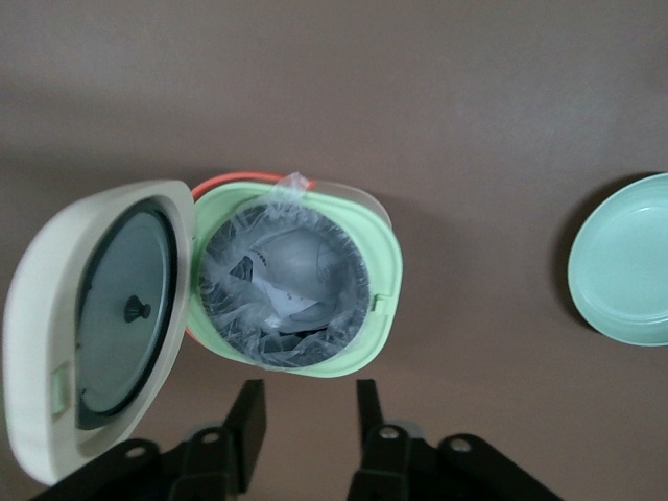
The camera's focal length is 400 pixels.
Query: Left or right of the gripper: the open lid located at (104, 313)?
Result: Left.
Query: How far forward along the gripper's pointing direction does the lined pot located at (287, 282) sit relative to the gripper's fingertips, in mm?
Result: 173 millimetres.
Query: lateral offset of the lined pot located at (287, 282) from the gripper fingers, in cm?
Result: Left: 3.3 centimetres.
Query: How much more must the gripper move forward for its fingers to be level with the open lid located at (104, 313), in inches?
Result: 3.6 inches.
